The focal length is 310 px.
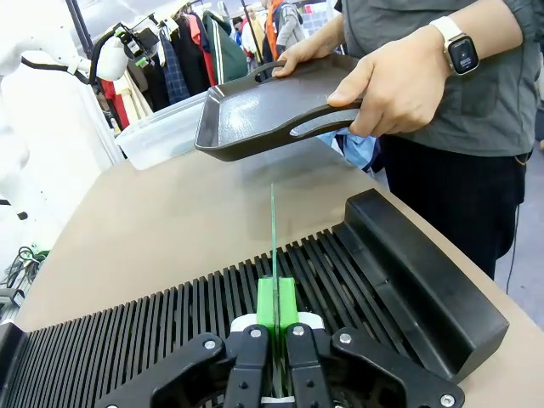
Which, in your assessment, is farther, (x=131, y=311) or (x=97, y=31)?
(x=97, y=31)

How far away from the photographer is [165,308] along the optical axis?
25.7 cm

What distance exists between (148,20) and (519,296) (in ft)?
5.364

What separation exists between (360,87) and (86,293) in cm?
40.9

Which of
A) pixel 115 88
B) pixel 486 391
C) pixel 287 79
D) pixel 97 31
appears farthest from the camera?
pixel 97 31

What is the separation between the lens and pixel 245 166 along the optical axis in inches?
20.86

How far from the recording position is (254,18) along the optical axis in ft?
13.103

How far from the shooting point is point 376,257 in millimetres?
234

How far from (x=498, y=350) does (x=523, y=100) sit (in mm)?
311

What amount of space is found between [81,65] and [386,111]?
34.27 inches

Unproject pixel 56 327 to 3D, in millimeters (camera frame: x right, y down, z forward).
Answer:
(-246, 133, 270)

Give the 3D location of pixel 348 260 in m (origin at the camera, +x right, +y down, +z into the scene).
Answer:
(0.064, 0.042, 0.253)

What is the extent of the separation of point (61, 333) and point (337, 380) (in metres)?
0.305

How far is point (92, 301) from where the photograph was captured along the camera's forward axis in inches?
12.98

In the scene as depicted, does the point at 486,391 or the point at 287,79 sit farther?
the point at 287,79

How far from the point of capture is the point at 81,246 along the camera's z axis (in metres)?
0.486

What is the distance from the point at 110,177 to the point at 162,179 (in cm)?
30.8

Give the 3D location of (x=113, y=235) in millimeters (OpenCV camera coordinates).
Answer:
(-270, 40, 471)

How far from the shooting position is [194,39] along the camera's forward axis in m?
1.619

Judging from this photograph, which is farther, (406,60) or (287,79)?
(287,79)

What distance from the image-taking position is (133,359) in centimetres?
21.4

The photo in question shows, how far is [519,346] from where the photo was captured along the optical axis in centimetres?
14.1

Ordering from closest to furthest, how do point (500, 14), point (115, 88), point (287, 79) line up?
point (500, 14), point (287, 79), point (115, 88)
